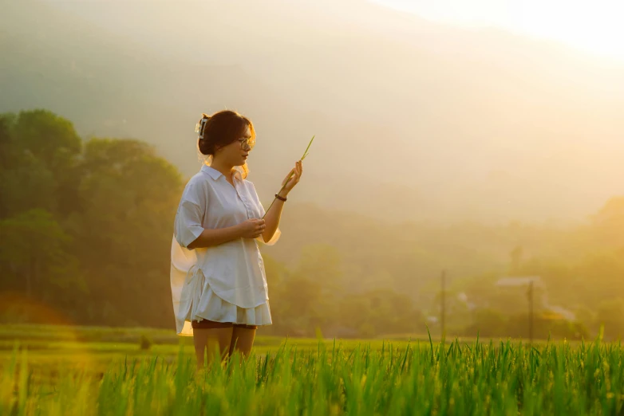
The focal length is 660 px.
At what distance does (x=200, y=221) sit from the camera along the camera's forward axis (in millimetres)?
4078

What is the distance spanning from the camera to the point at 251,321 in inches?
157

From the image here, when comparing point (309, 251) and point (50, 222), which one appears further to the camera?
point (309, 251)

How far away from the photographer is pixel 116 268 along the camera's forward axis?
114ft

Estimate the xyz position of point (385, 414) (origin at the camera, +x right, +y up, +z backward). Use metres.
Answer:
(0.27, -0.77, -2.46)

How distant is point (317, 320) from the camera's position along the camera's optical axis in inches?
2025

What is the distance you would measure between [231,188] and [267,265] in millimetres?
37898

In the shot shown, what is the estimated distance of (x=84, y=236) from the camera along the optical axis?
36.8 m

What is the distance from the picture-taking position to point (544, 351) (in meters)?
4.45

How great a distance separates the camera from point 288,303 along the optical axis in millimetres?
53438

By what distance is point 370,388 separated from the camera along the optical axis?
2609 mm

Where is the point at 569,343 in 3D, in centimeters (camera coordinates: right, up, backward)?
(210, -111, -538)

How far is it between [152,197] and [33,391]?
119 feet

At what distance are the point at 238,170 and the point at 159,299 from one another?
104 ft

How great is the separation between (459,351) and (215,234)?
1686 millimetres

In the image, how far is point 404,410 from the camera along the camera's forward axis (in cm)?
231

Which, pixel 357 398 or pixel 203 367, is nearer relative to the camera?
pixel 357 398

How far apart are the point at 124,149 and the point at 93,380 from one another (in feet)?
130

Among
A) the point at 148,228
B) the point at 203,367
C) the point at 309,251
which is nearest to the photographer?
the point at 203,367

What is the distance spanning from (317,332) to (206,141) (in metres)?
2.06

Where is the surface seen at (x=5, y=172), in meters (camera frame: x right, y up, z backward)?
(-17.85, 2.07, -38.44)

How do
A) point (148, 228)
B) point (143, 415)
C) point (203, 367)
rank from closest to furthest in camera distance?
point (143, 415) → point (203, 367) → point (148, 228)

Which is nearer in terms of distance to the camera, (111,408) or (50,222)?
(111,408)
